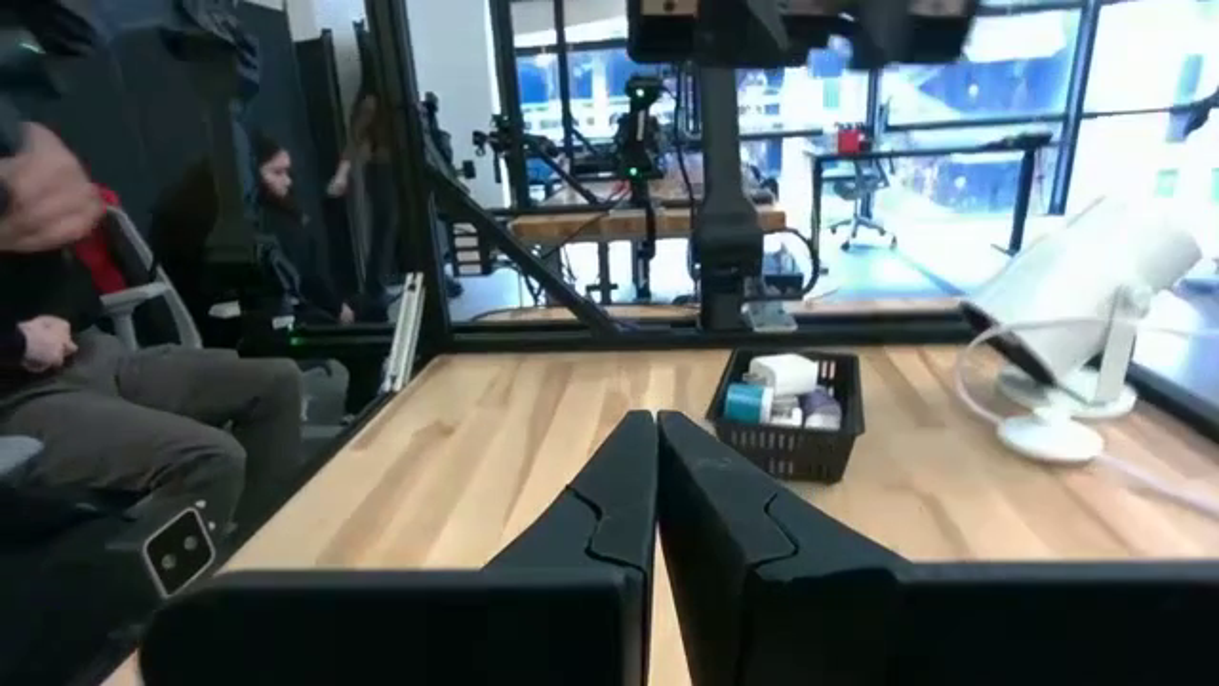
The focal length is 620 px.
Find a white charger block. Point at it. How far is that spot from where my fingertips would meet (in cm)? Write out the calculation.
Where the fingertips would meet: pixel (666, 442), depth ≈ 10.9 cm
White charger block: pixel (789, 372), depth ≈ 52.1 cm
Forward = object depth - fingertip depth = 52.1 - 10.9 = 41.2 cm
Right of the fingertips ≈ 14.4 cm
Down from the fingertips ≈ 1.2 cm
Distance = √(forward² + right² + down²) = √(41.2² + 14.4² + 1.2²) = 43.7 cm
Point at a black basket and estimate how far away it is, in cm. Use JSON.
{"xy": [797, 454], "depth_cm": 46.1}
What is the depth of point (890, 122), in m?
3.804
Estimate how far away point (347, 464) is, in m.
0.539
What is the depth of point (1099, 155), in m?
3.674
